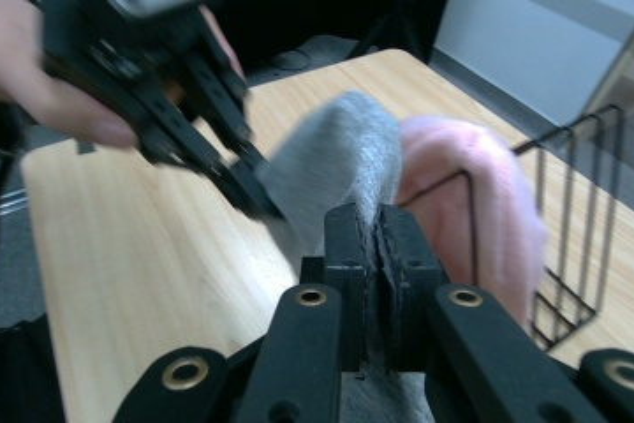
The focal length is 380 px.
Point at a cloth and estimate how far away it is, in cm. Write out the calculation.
Position in the image: (449, 145)
Edges: (412, 118), (534, 291)
Span in pixels = √((534 − 412)² + (291 − 118)²) = 212 px
True span ≈ 12.9 cm
Depth = focal length × true span ÷ span in pixels = 380 × 12.9 ÷ 212 = 23.1 cm
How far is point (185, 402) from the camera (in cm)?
4.9
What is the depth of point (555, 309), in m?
0.362
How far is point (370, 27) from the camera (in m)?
1.585
